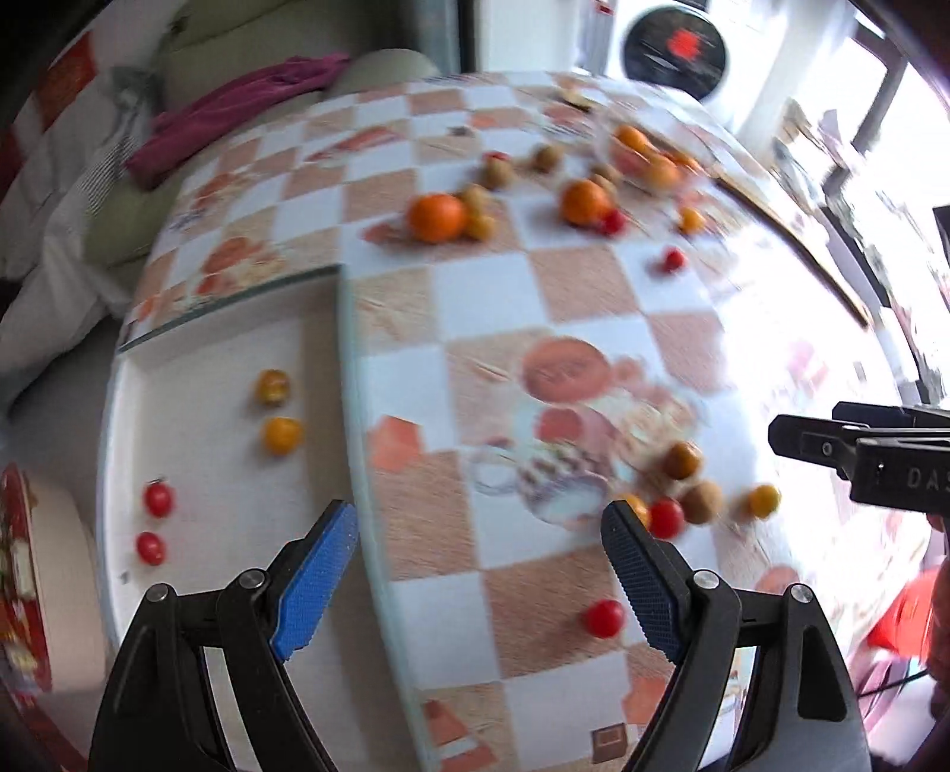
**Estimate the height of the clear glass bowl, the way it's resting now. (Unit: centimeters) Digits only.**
4.5

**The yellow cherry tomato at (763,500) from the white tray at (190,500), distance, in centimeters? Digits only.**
34.8

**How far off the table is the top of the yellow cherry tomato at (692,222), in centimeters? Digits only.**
1.7

